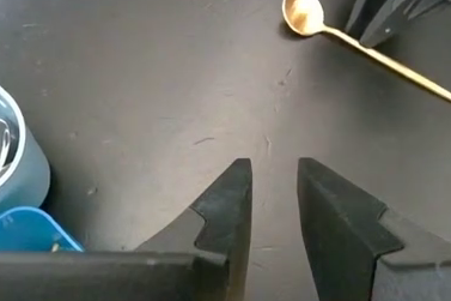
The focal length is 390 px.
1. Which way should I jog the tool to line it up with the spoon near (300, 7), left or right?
right
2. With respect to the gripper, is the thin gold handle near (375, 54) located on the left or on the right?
right
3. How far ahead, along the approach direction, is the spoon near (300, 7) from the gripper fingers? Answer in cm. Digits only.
25.3
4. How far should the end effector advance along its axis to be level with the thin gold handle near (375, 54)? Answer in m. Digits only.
0.224
